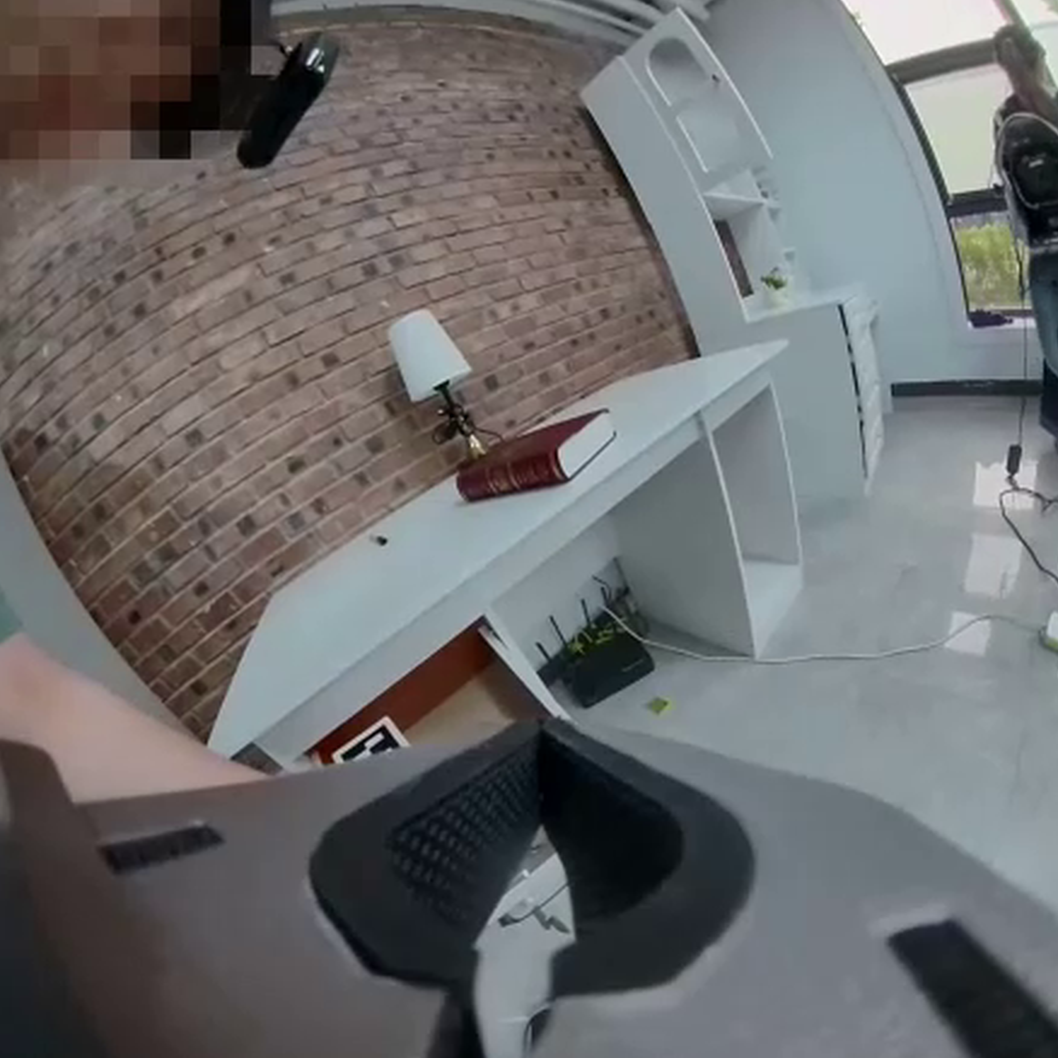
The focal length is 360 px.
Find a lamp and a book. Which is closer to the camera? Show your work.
Lamp: pixel (431, 363), depth ≈ 73.1 cm
Book: pixel (539, 457), depth ≈ 45.3 cm
Depths: 45.3 < 73.1
Answer: book
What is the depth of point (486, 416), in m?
0.988
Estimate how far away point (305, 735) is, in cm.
30.9
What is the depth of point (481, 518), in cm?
50.2
